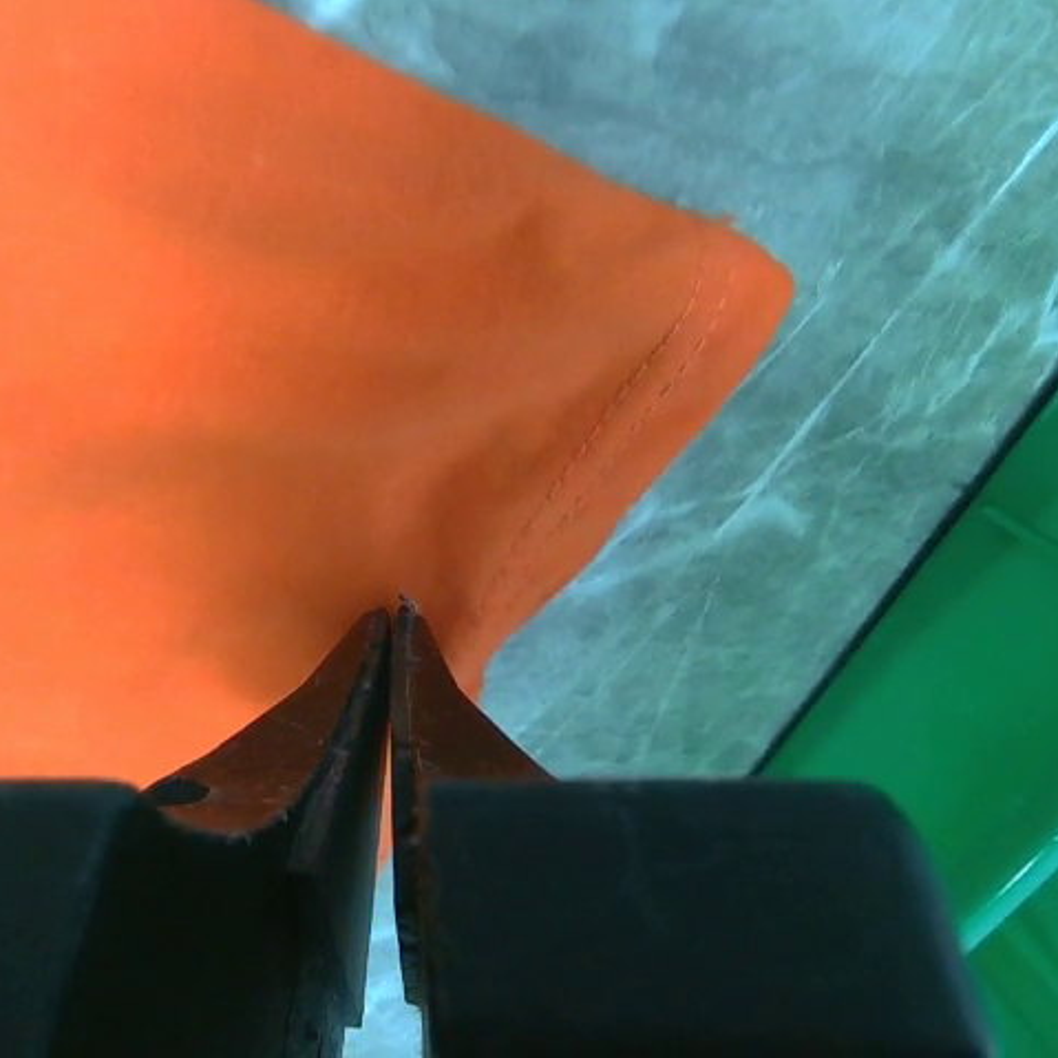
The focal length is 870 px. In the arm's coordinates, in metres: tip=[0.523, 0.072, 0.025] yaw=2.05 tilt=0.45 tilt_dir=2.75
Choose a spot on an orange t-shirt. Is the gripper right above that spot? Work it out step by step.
Orange t-shirt: pixel (146, 339)
Spot straight below the gripper: (378, 605)
Error right in the picture ≈ -0.030 m
Error up in the picture ≈ 0.055 m
Picture right, in the arm's axes = (cos(yaw), sin(yaw)) = (cos(2.05), sin(2.05)) = (-0.461, 0.887)
Picture up, in the arm's axes = (-sin(yaw), cos(yaw)) = (-0.887, -0.461)
Move = error right × picture right + error up × picture up = -0.030 × (-0.461, 0.887) + 0.055 × (-0.887, -0.461) = (-0.035, -0.052) m
Target = tip + move = (0.523, 0.072) + (-0.035, -0.052) = (0.488, 0.020) m
Distance to move = √((-0.035)² + (-0.052)²) = 0.063 m
Lined up (within 0.02 m)? 0.063 ≥ 0.02, so no
